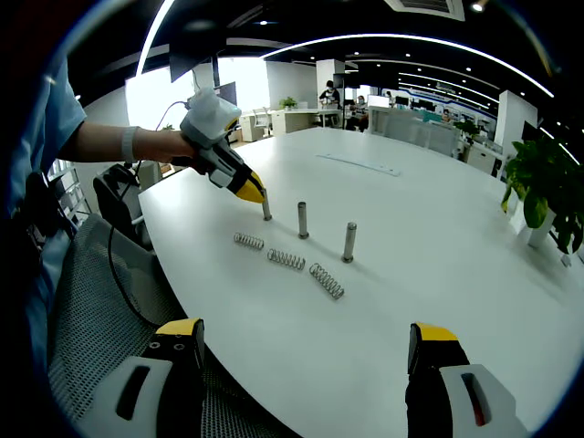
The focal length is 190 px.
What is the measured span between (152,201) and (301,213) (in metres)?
0.506

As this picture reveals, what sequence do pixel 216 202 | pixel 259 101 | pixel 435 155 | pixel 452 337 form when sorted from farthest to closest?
pixel 259 101, pixel 435 155, pixel 216 202, pixel 452 337

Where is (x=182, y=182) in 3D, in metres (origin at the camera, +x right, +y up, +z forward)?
(-0.407, 0.172, 0.556)

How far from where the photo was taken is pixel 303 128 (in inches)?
143.68

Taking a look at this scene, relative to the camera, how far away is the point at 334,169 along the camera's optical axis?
0.528 metres

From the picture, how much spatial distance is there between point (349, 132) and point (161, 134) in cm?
106.4

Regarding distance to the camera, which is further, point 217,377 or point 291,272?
point 291,272

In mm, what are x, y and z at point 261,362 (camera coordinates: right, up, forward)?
(-39, -128, 156)

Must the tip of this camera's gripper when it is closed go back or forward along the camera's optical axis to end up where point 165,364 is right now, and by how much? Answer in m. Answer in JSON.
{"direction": "back", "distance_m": 0.073}

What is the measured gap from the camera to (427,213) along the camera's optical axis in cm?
34.1

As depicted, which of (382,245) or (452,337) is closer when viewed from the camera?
(452,337)

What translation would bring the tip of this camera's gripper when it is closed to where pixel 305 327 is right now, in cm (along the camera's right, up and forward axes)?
(0.1, -3.9, 6.2)

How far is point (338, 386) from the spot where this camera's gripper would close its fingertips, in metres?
0.086

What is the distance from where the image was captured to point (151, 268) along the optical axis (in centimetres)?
27.0

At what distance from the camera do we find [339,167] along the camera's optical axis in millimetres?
541

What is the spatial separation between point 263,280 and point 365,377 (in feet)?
0.548

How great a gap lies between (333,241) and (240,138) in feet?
15.745

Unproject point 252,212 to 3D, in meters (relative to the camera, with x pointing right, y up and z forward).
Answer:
(-0.094, 0.039, 0.367)

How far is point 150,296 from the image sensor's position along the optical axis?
0.214 metres

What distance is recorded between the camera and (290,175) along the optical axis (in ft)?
1.639

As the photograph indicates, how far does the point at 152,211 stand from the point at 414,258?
60.6 centimetres

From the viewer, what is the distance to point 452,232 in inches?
11.43

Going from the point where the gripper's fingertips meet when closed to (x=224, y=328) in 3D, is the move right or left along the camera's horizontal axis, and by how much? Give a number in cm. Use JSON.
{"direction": "left", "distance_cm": 9.0}

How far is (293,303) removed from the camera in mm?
212

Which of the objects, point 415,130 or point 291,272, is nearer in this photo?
point 291,272

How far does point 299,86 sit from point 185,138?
221.40 inches

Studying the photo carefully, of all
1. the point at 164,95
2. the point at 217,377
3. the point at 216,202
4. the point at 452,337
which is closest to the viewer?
the point at 452,337
